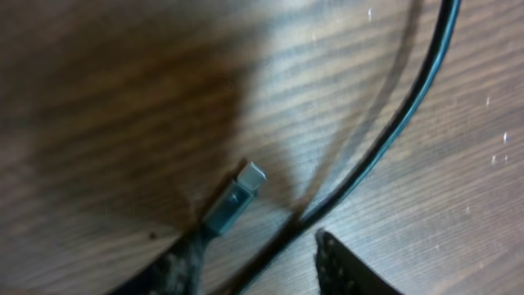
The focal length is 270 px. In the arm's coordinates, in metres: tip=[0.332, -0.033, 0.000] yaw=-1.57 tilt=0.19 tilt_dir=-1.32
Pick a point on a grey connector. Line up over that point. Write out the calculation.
Grey connector: pixel (239, 192)
Spot straight below the gripper: (255, 220)
Offset right in the picture ≈ -0.006 m
Offset up in the picture ≈ 0.015 m
Picture right, in the arm's axes = (cos(yaw), sin(yaw)) = (cos(-1.57), sin(-1.57)) = (0.001, -1.000)
Picture up, in the arm's axes = (-sin(yaw), cos(yaw)) = (1.000, 0.001)
Move = offset right × picture right + offset up × picture up = -0.006 × (0.001, -1.000) + 0.015 × (1.000, 0.001) = (0.015, 0.006) m
Target = tip + move = (0.332, -0.033) + (0.015, 0.006) = (0.347, -0.027) m
Distance to move = √(0.015² + 0.006²) = 0.016 m
Lined up already (within 0.02 m)? 0.016 < 0.02, so yes
